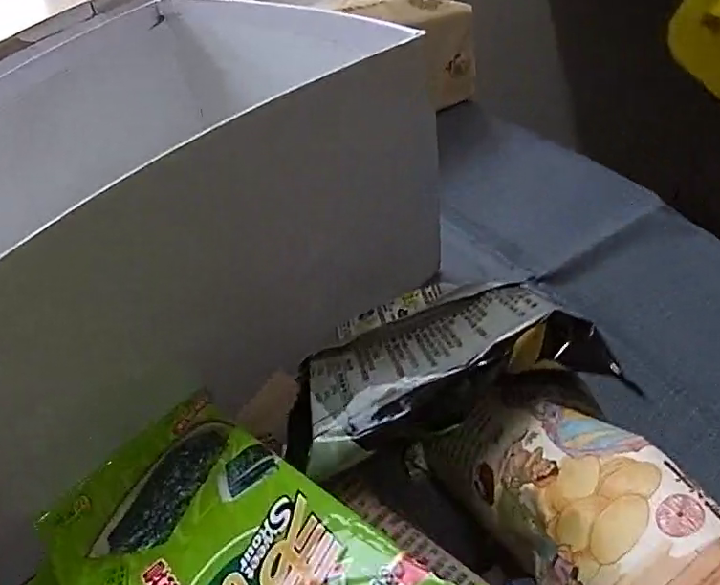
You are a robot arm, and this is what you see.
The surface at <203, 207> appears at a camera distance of 0.170 m.
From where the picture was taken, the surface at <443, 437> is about 0.175 m away.
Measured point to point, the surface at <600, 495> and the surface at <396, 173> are 0.146 m apart.
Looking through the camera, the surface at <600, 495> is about 0.121 m away.
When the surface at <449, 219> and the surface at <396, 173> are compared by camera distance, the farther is the surface at <449, 219>.
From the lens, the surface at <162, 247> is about 0.165 m away.
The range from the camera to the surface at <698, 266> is 0.280 m.
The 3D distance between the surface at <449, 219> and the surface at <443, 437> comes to 0.165 m.
